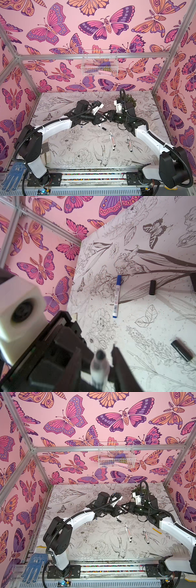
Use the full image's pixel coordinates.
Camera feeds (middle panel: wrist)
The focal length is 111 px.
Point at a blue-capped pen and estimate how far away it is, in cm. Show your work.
Pixel: (117, 296)
Edges: (114, 317), (119, 275)
Span in pixels = √((119 - 114)² + (317 - 275)²) = 42 px
Real span ≈ 13.7 cm
Distance from the camera = focal length × real span / span in pixels = 111 × 13.7 / 42 = 36.2 cm
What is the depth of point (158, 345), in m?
0.244
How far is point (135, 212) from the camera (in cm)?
40.4
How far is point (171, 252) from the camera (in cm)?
26.8
